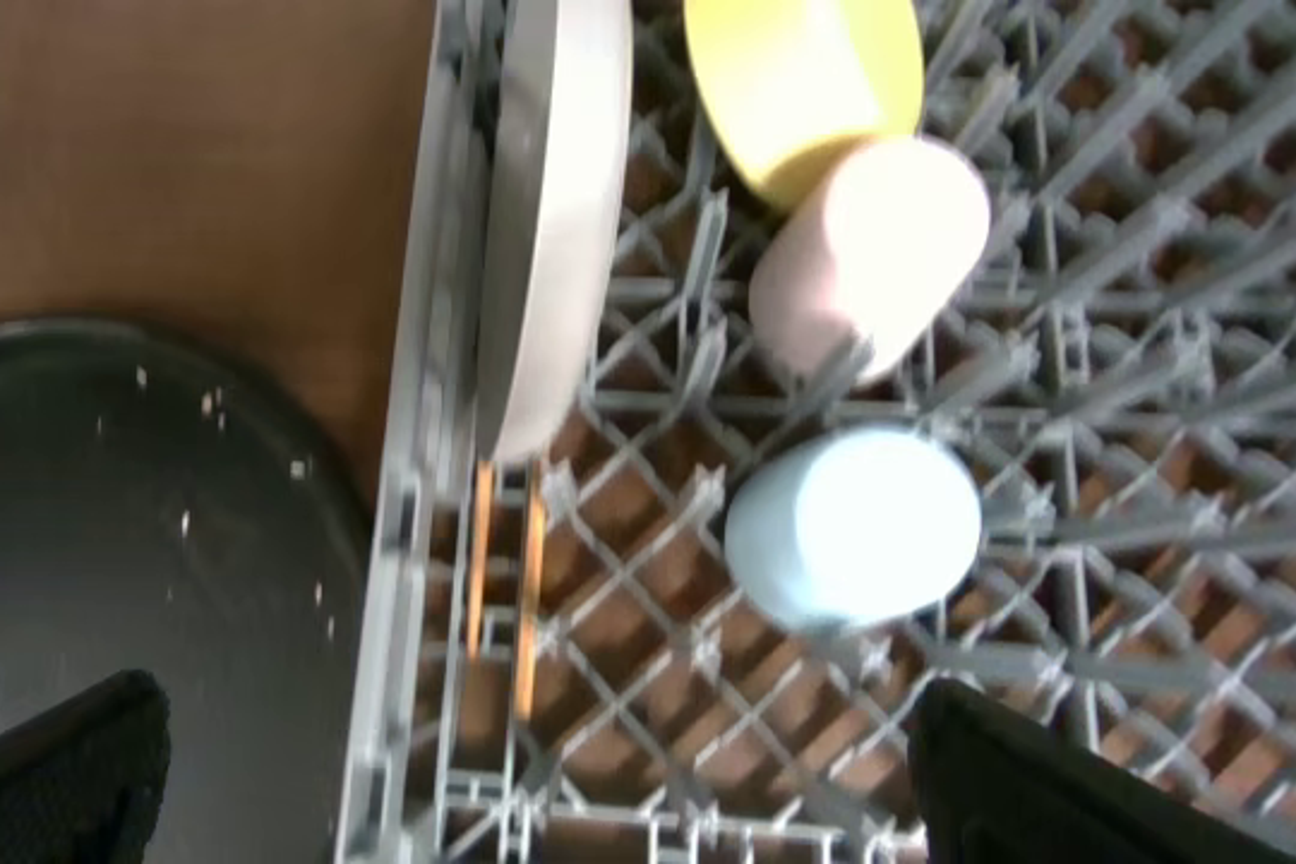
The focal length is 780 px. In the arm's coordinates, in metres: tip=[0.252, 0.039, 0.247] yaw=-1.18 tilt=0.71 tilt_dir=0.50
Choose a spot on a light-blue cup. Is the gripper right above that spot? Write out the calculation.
Light-blue cup: pixel (858, 529)
Going straight down, the gripper lands at: (587, 670)
Error right in the image: about 0.087 m
Error up in the image: about 0.045 m
Image right, in the arm's axes = (cos(yaw), sin(yaw)) = (cos(-1.18), sin(-1.18)) = (0.381, -0.925)
Image up, in the arm's axes = (-sin(yaw), cos(yaw)) = (0.925, 0.381)
Move = error right * image right + error up * image up = 0.087 * (0.381, -0.925) + 0.045 * (0.925, 0.381) = (0.075, -0.063) m
New position = tip + move = (0.252, 0.039) + (0.075, -0.063) = (0.327, -0.024) m
Length of the move = sqrt(0.075^2 + (-0.063)^2) = 0.098 m
Lined up (within 0.02 m)? 0.098 >= 0.02, so no
